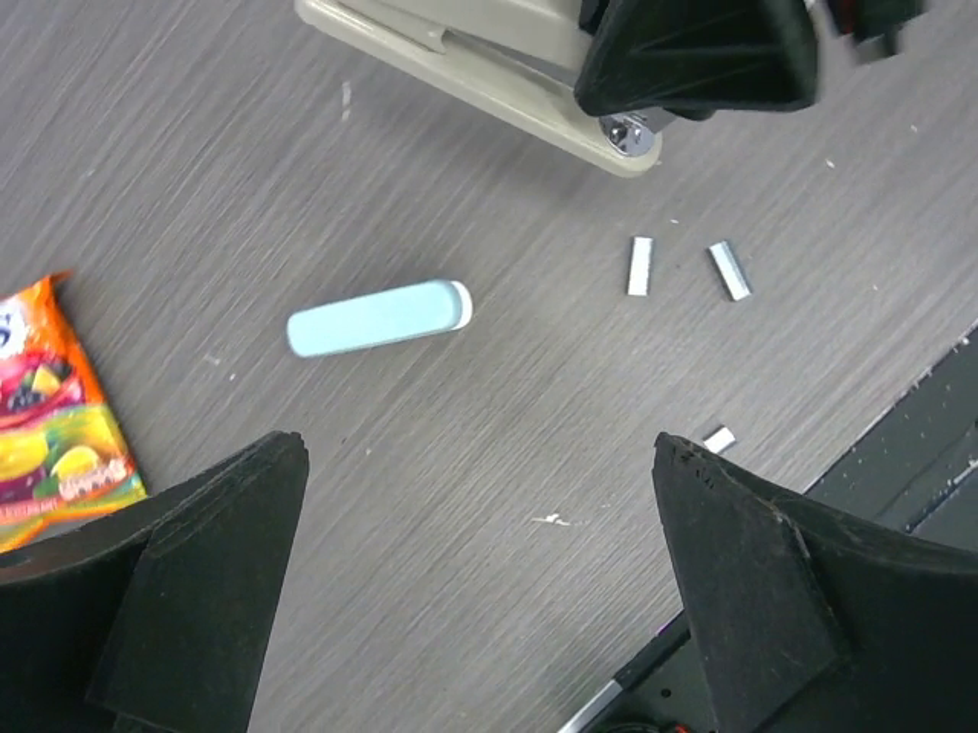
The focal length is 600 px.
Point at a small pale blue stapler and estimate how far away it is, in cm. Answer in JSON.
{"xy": [378, 318], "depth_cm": 33.3}
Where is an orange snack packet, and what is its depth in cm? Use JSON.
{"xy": [46, 413], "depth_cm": 37.6}
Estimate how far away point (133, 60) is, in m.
0.378
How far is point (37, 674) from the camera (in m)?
0.061
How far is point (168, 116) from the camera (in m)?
0.379
